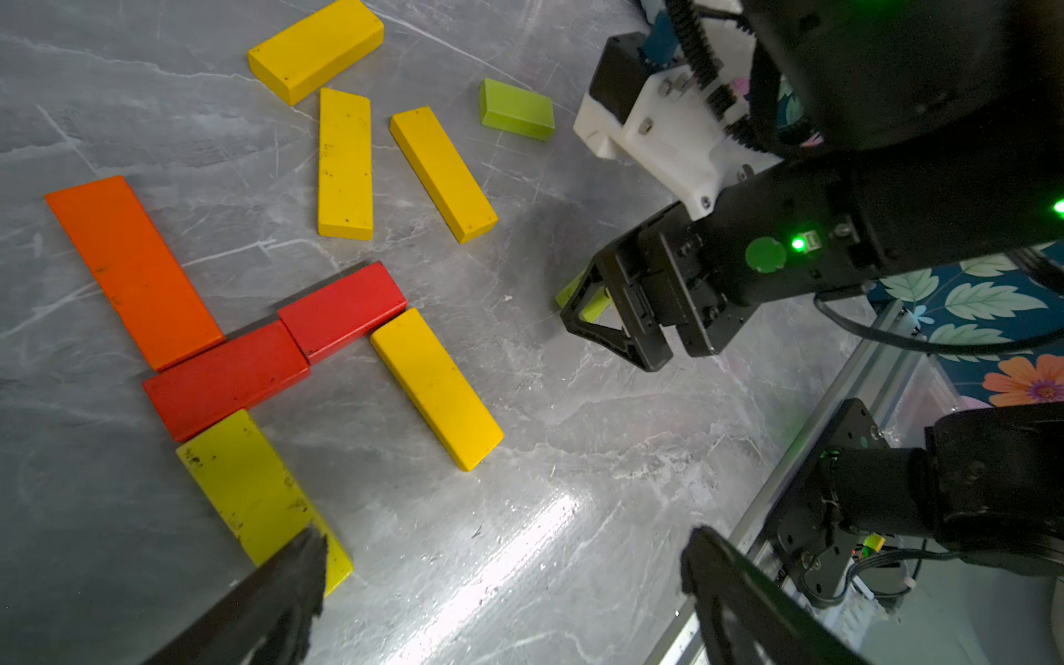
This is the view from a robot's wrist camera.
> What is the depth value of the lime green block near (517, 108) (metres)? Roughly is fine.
Estimated at 0.30 metres.
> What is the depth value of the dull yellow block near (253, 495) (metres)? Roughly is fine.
Estimated at 0.17 metres.
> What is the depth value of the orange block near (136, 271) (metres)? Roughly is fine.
Estimated at 0.17 metres.
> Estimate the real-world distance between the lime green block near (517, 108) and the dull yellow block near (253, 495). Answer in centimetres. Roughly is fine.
approx 29 centimetres
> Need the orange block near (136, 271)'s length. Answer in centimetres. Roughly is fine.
9 centimetres, roughly.
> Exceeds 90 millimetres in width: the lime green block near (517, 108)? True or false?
False.
